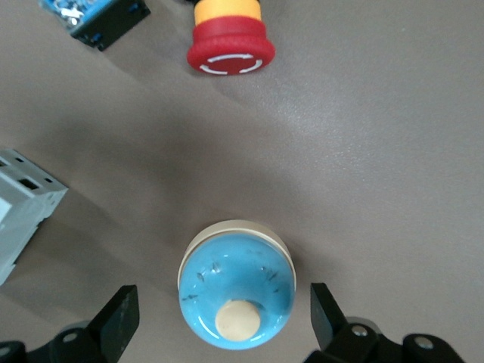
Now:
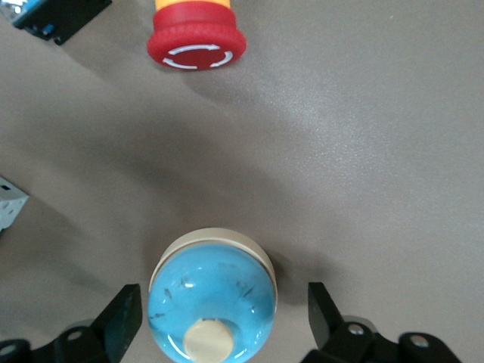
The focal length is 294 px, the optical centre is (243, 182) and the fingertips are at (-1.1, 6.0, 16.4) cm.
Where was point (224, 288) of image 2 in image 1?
[252, 272]
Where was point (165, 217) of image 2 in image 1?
[192, 209]
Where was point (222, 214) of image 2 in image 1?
[245, 207]
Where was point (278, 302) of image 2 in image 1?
[295, 290]
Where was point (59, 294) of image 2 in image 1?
[92, 280]
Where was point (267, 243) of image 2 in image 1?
[285, 235]
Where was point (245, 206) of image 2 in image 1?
[266, 201]
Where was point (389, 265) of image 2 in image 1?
[394, 258]
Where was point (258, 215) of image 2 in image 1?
[278, 209]
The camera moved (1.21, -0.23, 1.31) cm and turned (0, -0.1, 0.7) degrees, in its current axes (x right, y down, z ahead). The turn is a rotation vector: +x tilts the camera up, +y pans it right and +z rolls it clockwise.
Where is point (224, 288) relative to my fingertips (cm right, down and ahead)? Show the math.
Match in image 1: (252, 272)
Lens distortion: small
Without the rotation = (252, 272) rotated by (0, 0.1, -0.7) degrees = (254, 272)
Shift in x = 254 − 224 = 30 px
Pixels from centre = 254 − 243 = 11 px
Depth = (focal length × move right − pixels from centre × move ahead) ÷ shift = (294 × 1.21 − 11 × 1.31) ÷ 30 = (355.74 − 14.41) ÷ 30 = 341.33 ÷ 30 = 11.4 cm
Right of the camera = (x − centre x) × depth ÷ focal length = (224 − 243) × 11.4 ÷ 294 = -0.7 cm
Down from the camera = (y − centre y) × depth ÷ focal length = (288 − 182) × 11.4 ÷ 294 = 4.1 cm
From the fingertips = (right, down, depth) − fingertips = (-0.7, 4.1, 11.4) − (-1.1, 6.0, 16.4) = (0.4, -1.9, -5.0) cm
Between the fingers? no
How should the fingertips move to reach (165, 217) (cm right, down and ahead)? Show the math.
Match in image 1: (192, 209)
Lens distortion: small
Without the rotation = (192, 209) rotated by (0, 0.1, -0.7) degrees = (193, 210)
Shift in x = 193 − 165 = 28 px
Pixels from centre = 193 − 243 = -50 px
Depth = (focal length × move right − pixels from centre × move ahead) ÷ shift = (294 × 1.21 − (-50) × 1.31) ÷ 28 = (355.74 − (-65.5)) ÷ 28 = 421.24 ÷ 28 = 15.0 cm
Right of the camera = (x − centre x) × depth ÷ focal length = (165 − 243) × 15.0 ÷ 294 = -4.0 cm
Down from the camera = (y − centre y) × depth ÷ focal length = (217 − 182) × 15.0 ÷ 294 = 1.8 cm
From the fingertips = (right, down, depth) − fingertips = (-4.0, 1.8, 15.0) − (-1.1, 6.0, 16.4) = (-2.9, -4.2, -1.4) cm
Between the fingers? no
